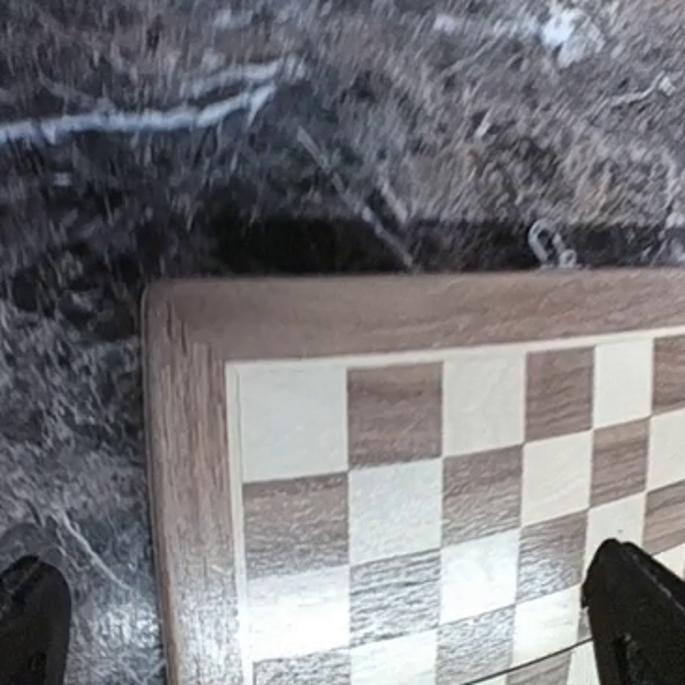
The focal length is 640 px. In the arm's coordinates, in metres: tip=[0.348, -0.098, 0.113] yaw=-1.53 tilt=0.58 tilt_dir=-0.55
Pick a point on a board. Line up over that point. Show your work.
Board: at (399, 463)
Going straight down, the gripper lands at: (230, 474)
Error right in the image ~ 0.050 m
Error up in the image ~ -0.002 m
Image right, in the arm's axes = (cos(yaw), sin(yaw)) = (cos(-1.53), sin(-1.53)) = (0.041, -0.999)
Image up, in the arm's axes = (-sin(yaw), cos(yaw)) = (0.999, 0.041)
Move = error right * image right + error up * image up = 0.050 * (0.041, -0.999) + (-0.002) * (0.999, 0.041) = (0.000, -0.050) m
New position = tip + move = (0.348, -0.098) + (0.000, -0.050) = (0.348, -0.148) m
Length of the move = sqrt(0.000**2 + (-0.050)**2) = 0.050 m
Lined up already (within 0.02 m)? 0.050 >= 0.02, so no
